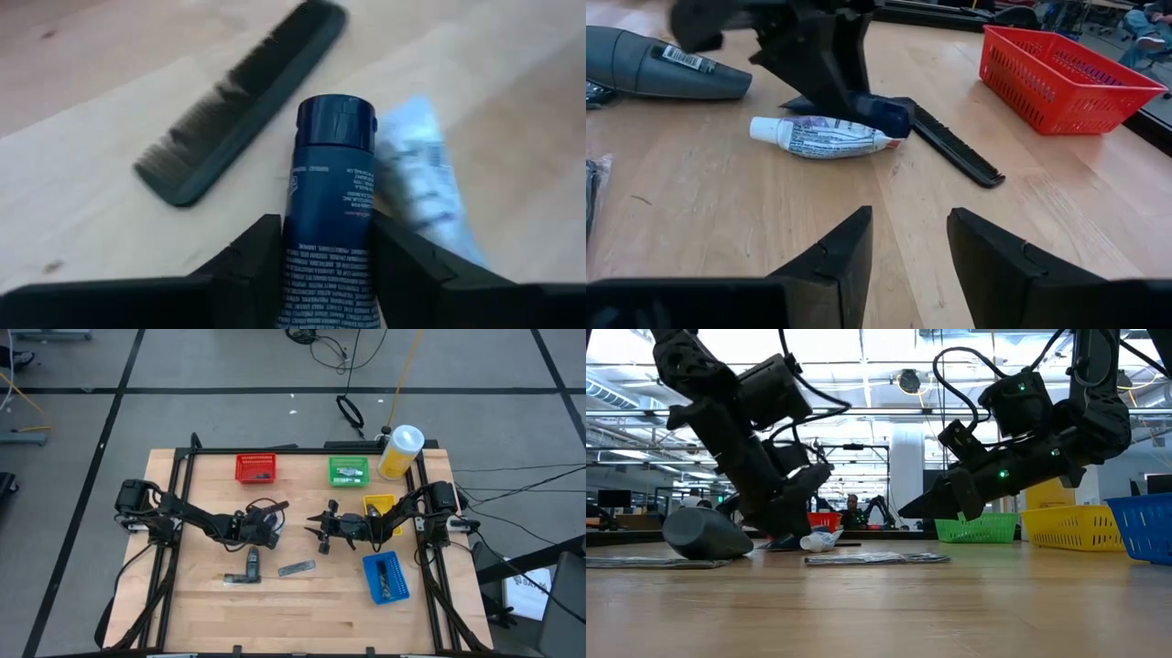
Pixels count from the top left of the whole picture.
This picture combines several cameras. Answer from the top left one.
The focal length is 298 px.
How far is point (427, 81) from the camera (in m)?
0.148
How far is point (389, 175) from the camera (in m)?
0.108
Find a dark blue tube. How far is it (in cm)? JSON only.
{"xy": [331, 210], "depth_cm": 8.9}
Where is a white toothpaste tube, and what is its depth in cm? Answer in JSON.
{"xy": [421, 174], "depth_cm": 10.2}
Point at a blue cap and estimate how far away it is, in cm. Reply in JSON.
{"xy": [336, 122], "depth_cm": 9.6}
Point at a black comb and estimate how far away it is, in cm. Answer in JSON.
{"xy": [247, 100], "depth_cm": 12.8}
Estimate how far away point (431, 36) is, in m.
0.159
